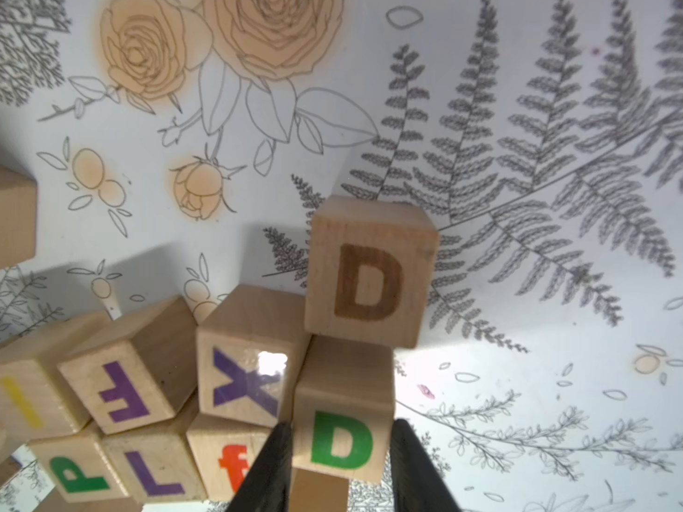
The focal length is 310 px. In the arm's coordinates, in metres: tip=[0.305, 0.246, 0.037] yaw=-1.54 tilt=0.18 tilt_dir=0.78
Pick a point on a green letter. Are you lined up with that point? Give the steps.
Green letter: at (328, 421)
Where the gripper would land: (338, 438)
Error right in the image ~ -0.003 m
Error up in the image ~ 0.008 m
Image right, in the arm's axes = (cos(yaw), sin(yaw)) = (cos(-1.54), sin(-1.54)) = (0.031, -1.000)
Image up, in the arm's axes = (-sin(yaw), cos(yaw)) = (1.000, 0.031)
Move = error right * image right + error up * image up = -0.003 * (0.031, -1.000) + 0.008 * (1.000, 0.031) = (0.008, 0.003) m
New position = tip + move = (0.305, 0.246) + (0.008, 0.003) = (0.313, 0.249) m
Length of the move = sqrt(0.008**2 + 0.003**2) = 0.009 m
Lined up (within 0.02 m)? 0.009 < 0.02, so yes
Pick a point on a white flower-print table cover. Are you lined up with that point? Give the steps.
White flower-print table cover: at (562, 112)
Where the gripper would land: (338, 438)
Error right in the image ~ 0.057 m
Error up in the image ~ 0.087 m
Image right, in the arm's axes = (cos(yaw), sin(yaw)) = (cos(-1.54), sin(-1.54)) = (0.031, -1.000)
Image up, in the arm's axes = (-sin(yaw), cos(yaw)) = (1.000, 0.031)
Move = error right * image right + error up * image up = 0.057 * (0.031, -1.000) + 0.087 * (1.000, 0.031) = (0.089, -0.054) m
New position = tip + move = (0.305, 0.246) + (0.089, -0.054) = (0.394, 0.192) m
Length of the move = sqrt(0.089**2 + (-0.054)**2) = 0.104 m
Lined up (within 0.02 m)? 0.104 >= 0.02, so no
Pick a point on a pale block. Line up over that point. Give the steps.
Pale block: at (253, 338)
Where the gripper would land: (338, 438)
Error right in the image ~ -0.024 m
Error up in the image ~ 0.031 m
Image right, in the arm's axes = (cos(yaw), sin(yaw)) = (cos(-1.54), sin(-1.54)) = (0.031, -1.000)
Image up, in the arm's axes = (-sin(yaw), cos(yaw)) = (1.000, 0.031)
Move = error right * image right + error up * image up = -0.024 * (0.031, -1.000) + 0.031 * (1.000, 0.031) = (0.030, 0.025) m
New position = tip + move = (0.305, 0.246) + (0.030, 0.025) = (0.335, 0.271) m
Length of the move = sqrt(0.030**2 + 0.025**2) = 0.039 m
Lined up before the move (within 0.02 m)? 0.039 >= 0.02, so no
